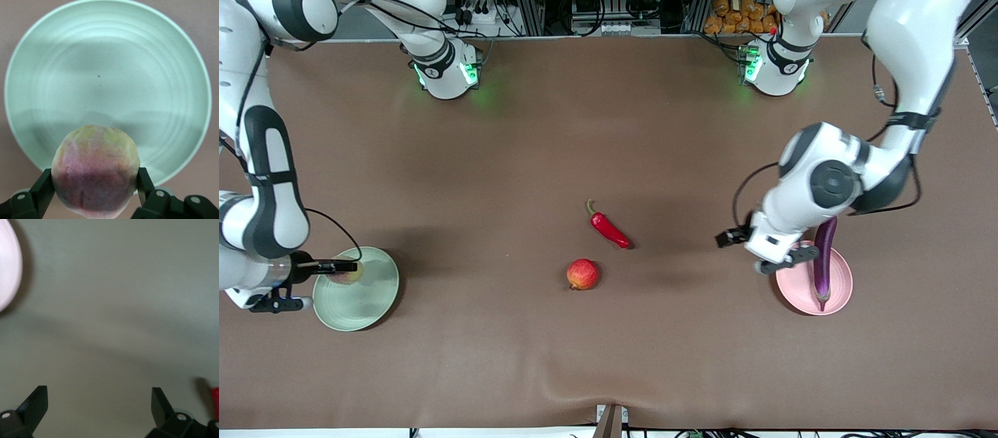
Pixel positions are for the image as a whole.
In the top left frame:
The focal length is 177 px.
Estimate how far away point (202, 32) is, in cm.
17.8
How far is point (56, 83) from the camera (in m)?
0.207
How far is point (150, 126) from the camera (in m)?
0.212
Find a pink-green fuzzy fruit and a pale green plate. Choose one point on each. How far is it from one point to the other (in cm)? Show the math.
Pink-green fuzzy fruit: pixel (95, 171), depth ≈ 12.7 cm
Pale green plate: pixel (179, 68), depth ≈ 18.3 cm
Gap in the image plane ≈ 12.1 cm
Depth gap = 18.3 − 12.7 = 5.6 cm
Distance = √(gap in the image plane² + depth gap²) = √(12.1² + 5.6²) = 13.3 cm
